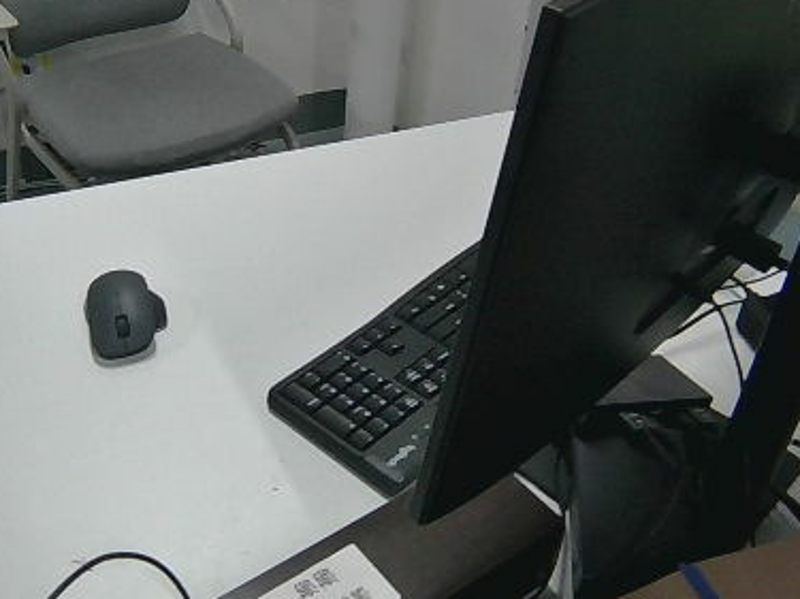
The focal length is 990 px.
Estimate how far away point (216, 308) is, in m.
0.92
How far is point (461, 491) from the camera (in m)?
0.56
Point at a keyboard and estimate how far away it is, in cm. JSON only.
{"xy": [365, 399], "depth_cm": 80.9}
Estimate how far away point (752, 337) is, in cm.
88.5
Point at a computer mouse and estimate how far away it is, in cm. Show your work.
Position in the image: (124, 314)
Edges: (86, 315), (165, 315)
Size in pixels = 165 - 86 = 79 px
True size ≈ 6.9 cm
Depth = focal length × true size / size in pixels = 990 × 6.9 / 79 = 86.5 cm
